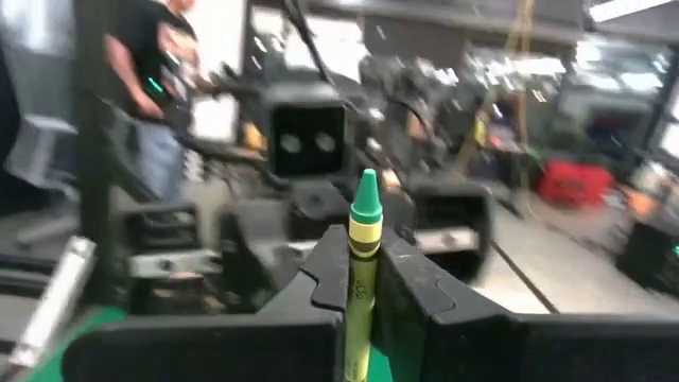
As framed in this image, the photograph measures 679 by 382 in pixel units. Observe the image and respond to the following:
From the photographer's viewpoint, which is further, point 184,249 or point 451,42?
point 451,42

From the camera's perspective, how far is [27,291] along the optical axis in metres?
0.50

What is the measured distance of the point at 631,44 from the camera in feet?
12.12

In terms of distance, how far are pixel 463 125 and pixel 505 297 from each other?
224.1 centimetres

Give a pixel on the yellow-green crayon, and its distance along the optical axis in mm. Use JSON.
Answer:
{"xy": [363, 265], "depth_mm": 91}

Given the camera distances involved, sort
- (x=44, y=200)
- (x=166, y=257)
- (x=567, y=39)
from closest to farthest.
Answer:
1. (x=166, y=257)
2. (x=44, y=200)
3. (x=567, y=39)

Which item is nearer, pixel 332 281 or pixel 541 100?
pixel 332 281

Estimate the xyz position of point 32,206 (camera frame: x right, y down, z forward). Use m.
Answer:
(-1.912, 0.118, 2.140)

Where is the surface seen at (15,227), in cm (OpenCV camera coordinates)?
(-197.6, 24.6, 209.6)

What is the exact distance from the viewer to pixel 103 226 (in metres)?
0.47

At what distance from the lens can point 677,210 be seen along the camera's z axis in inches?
115.78

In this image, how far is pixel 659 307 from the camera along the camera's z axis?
244.1 cm

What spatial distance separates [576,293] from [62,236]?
3.50 meters

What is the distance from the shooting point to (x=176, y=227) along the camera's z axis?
0.18 metres

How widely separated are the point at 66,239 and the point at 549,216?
4.46 metres

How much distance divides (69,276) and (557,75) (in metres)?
4.61

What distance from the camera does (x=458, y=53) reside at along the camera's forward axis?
376.7 centimetres

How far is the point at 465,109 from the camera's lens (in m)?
3.94
